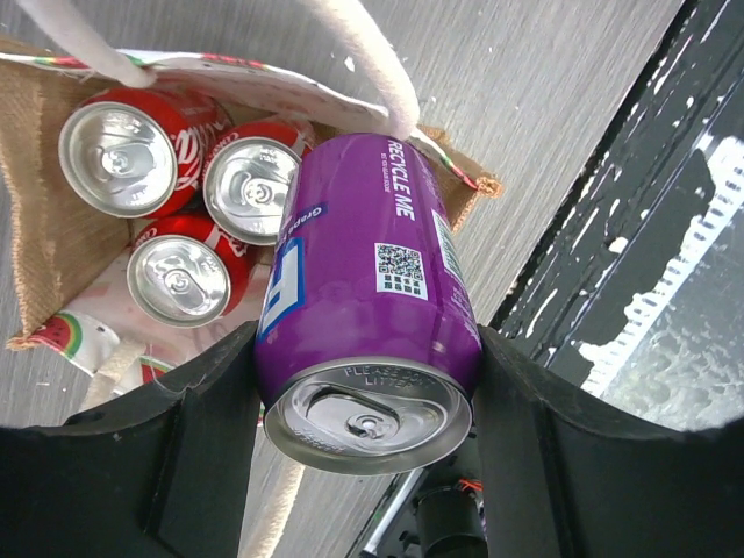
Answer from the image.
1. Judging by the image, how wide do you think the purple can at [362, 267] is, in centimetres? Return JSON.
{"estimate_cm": 6}
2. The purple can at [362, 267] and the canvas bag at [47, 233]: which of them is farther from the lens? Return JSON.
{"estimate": "canvas bag"}
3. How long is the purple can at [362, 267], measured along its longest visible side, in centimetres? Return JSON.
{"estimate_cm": 12}
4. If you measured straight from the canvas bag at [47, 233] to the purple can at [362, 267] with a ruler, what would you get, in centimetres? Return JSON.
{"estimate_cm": 18}
